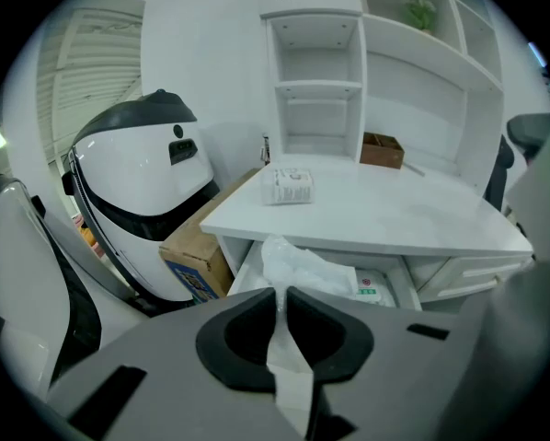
farther one between the open desk drawer at (244, 268) and the spot at pixel (305, 113): The spot at pixel (305, 113)
Euclidean distance the open desk drawer at (244, 268) to the spot at pixel (305, 113): 64.9 cm
the spot at pixel (362, 187) depth value: 25.1 cm
